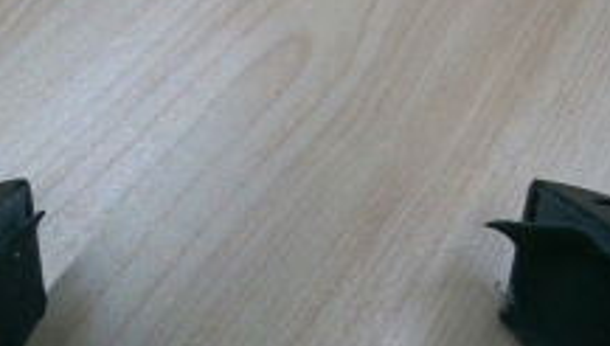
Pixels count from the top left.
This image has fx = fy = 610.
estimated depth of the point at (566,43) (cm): 14
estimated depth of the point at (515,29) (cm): 14
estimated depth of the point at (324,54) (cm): 14
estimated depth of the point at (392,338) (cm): 11
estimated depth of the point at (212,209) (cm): 12
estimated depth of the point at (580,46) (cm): 14
